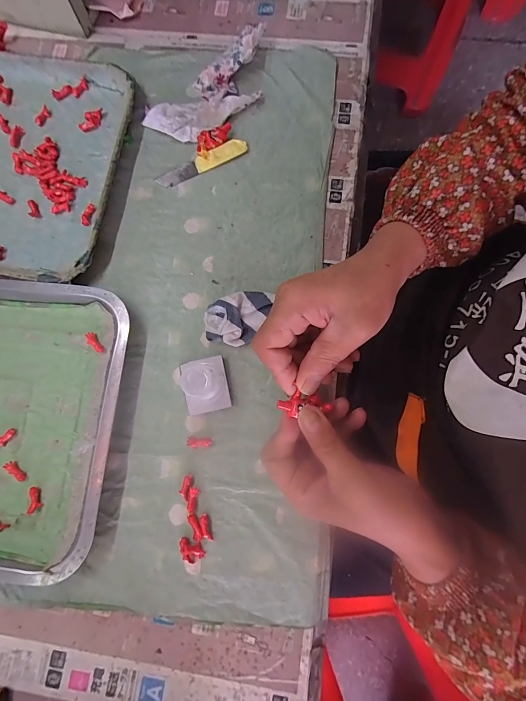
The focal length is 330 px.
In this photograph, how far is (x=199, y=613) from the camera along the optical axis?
0.931 feet

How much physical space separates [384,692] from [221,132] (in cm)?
135.1

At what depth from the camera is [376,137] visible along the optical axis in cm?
117.3

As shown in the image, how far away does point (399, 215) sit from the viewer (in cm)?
26.0

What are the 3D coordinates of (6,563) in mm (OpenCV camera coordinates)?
(-217, 180, 277)

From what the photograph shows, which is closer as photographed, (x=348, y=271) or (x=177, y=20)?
(x=348, y=271)

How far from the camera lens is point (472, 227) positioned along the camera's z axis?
0.26m

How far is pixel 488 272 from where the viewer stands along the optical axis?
1.018ft

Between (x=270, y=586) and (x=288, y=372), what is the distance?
7.55 inches

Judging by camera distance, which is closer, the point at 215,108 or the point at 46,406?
the point at 46,406

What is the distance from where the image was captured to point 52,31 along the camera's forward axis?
0.39 m

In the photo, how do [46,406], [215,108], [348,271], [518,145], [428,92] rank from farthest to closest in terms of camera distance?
[428,92] → [215,108] → [46,406] → [518,145] → [348,271]

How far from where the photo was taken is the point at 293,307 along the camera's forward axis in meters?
0.23

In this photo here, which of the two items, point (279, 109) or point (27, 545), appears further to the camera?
point (279, 109)

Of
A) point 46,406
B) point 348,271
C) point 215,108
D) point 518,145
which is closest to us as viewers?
point 348,271

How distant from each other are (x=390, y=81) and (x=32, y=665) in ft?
4.92

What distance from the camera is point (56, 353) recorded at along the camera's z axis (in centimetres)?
32.6

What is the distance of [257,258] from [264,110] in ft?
0.58

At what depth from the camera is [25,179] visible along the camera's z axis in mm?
358

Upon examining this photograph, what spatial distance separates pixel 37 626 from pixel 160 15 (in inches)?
26.13

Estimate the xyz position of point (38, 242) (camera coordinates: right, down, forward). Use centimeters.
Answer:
(-23.9, -11.6, 34.5)

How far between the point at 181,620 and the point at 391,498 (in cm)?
21.2

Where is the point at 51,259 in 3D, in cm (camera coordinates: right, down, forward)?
(-22.3, -9.6, 34.1)
